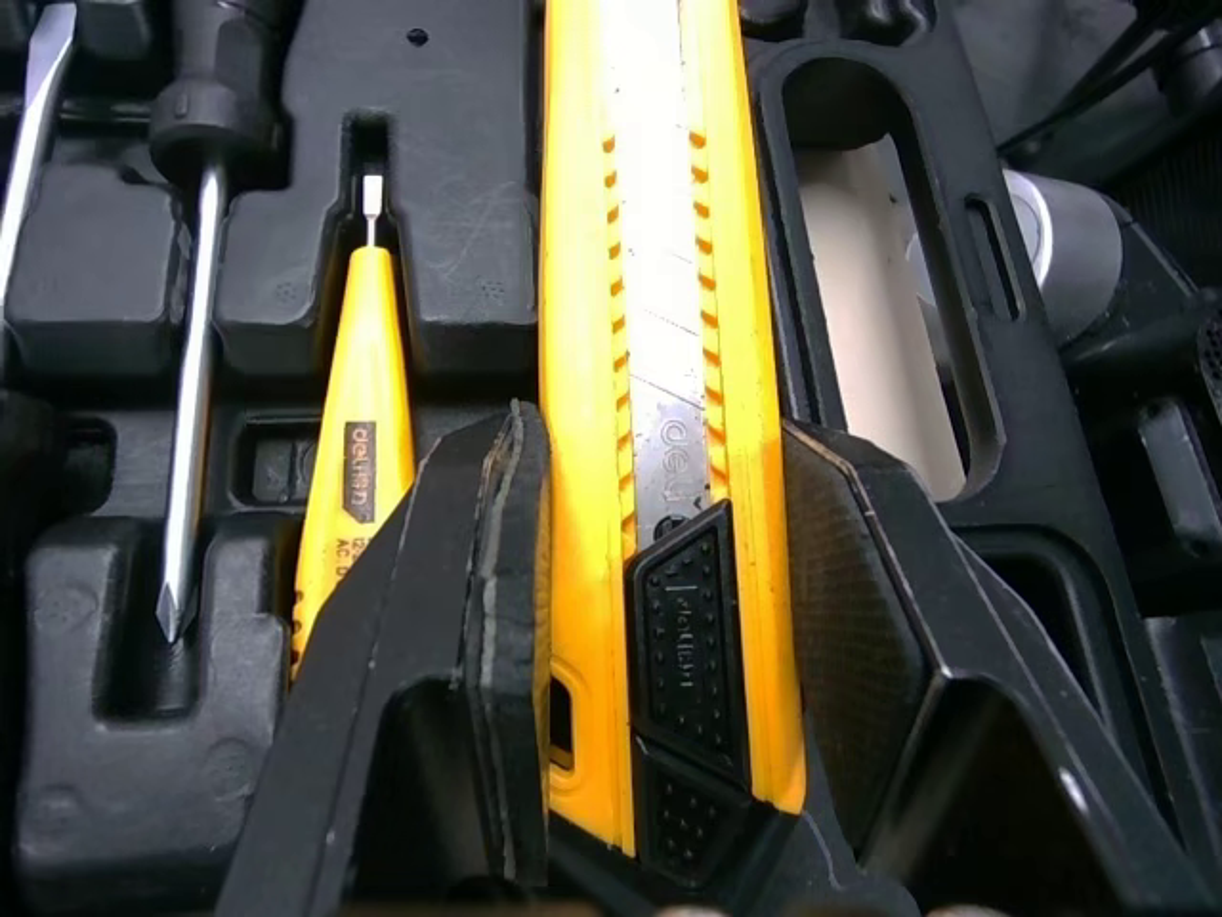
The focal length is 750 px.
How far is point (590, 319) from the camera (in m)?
0.10
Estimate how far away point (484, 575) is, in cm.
6.4
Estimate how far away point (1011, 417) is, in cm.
12.4
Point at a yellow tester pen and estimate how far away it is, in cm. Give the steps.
Position in the image: (363, 442)
Endpoints: (322, 421), (409, 436)
Size in the image = sqrt((409 - 322)^2 + (436 - 421)^2) = 88 px
Actual size ≈ 1.3 cm
Depth = focal length * actual size / size in the image = 750 * 1.3 / 88 = 11.1 cm
